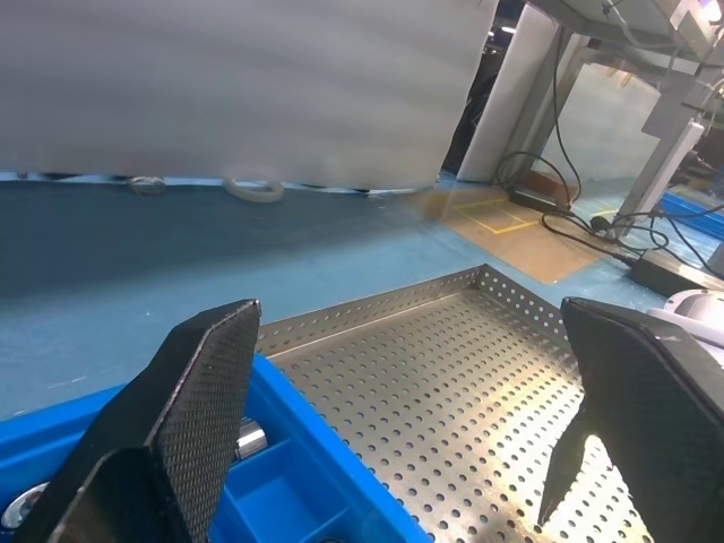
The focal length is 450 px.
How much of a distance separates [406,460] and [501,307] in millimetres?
325

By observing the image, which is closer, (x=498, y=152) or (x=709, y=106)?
(x=709, y=106)

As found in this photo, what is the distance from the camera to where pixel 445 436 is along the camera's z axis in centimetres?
36.9

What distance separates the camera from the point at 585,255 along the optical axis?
898 millimetres

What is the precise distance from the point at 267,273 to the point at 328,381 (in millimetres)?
170

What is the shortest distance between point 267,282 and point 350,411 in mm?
188

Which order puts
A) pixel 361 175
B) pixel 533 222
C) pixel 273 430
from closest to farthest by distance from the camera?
pixel 273 430
pixel 361 175
pixel 533 222

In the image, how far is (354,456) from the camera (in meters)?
0.261

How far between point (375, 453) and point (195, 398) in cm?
28.9

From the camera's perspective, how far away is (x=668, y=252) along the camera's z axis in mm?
1083

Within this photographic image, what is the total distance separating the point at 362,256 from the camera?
2.018ft

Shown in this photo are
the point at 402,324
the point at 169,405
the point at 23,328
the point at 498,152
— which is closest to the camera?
the point at 169,405

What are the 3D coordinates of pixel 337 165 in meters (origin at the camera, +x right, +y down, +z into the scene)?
(-0.038, -0.184, 0.774)

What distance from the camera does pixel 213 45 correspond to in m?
0.541

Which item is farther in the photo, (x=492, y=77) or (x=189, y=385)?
(x=492, y=77)

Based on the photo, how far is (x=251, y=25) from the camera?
55.6 cm

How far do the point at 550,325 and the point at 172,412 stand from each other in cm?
57.9

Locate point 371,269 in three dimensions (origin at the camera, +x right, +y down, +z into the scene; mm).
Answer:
(16, -2, 589)

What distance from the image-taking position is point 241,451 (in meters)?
0.269

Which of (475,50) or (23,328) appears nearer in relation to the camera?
(23,328)

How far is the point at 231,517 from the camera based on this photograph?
9.34 inches

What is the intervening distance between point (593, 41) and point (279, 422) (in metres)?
1.220

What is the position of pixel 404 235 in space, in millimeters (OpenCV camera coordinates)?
(72, -57, 725)
